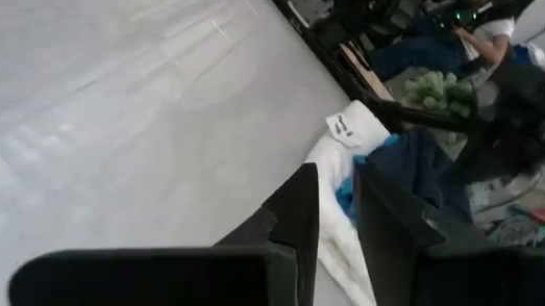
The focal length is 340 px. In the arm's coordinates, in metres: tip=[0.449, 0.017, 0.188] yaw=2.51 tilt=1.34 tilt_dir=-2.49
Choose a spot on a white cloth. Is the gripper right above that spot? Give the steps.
White cloth: pixel (339, 145)
Spot straight below the gripper: below the picture
Gap right in the picture ≈ 0.172 m
Gap up in the picture ≈ 0.216 m
Picture right, in the arm's axes = (cos(yaw), sin(yaw)) = (cos(2.51), sin(2.51)) = (-0.807, 0.590)
Picture up, in the arm's axes = (-sin(yaw), cos(yaw)) = (-0.590, -0.807)
Move = gap right × picture right + gap up × picture up = 0.172 × (-0.807, 0.590) + 0.216 × (-0.590, -0.807) = (-0.266, -0.073) m
Goal = tip + move = (0.449, 0.017) + (-0.266, -0.073) = (0.183, -0.056) m
Length of the move = √((-0.266)² + (-0.073)²) = 0.276 m
Lined up (within 0.02 m)? 0.276 ≥ 0.02, so no
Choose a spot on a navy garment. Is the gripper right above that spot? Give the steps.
Navy garment: pixel (411, 161)
Spot straight below the gripper: below the picture
Gap right in the picture ≈ 0.230 m
Gap up in the picture ≈ 0.194 m
Picture right, in the arm's axes = (cos(yaw), sin(yaw)) = (cos(2.51), sin(2.51)) = (-0.807, 0.590)
Picture up, in the arm's axes = (-sin(yaw), cos(yaw)) = (-0.590, -0.807)
Move = gap right × picture right + gap up × picture up = 0.230 × (-0.807, 0.590) + 0.194 × (-0.590, -0.807) = (-0.300, -0.021) m
Goal = tip + move = (0.449, 0.017) + (-0.300, -0.021) = (0.149, -0.004) m
Length of the move = √((-0.300)² + (-0.021)²) = 0.301 m
Lined up (within 0.02 m)? 0.301 ≥ 0.02, so no
